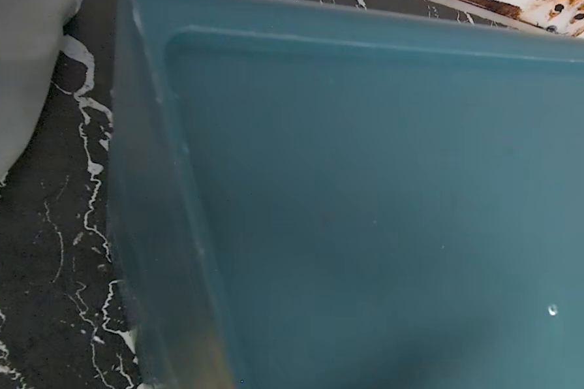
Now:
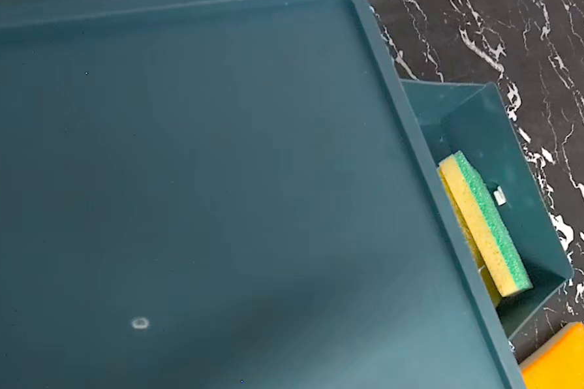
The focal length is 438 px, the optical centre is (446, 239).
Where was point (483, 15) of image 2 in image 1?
hidden
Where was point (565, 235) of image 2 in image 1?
out of view
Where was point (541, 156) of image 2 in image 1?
out of view
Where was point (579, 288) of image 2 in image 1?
out of view
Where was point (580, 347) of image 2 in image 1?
out of view
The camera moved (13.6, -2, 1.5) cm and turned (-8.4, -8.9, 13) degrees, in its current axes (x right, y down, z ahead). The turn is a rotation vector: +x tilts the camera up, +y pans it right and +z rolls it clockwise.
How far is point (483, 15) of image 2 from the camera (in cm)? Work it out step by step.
Match in image 1: hidden, so can't triangulate
Depth by eye ≈ 48.5 cm
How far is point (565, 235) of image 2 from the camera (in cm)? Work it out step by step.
Match in image 1: out of view, so can't triangulate
Depth by eye ≈ 47.8 cm
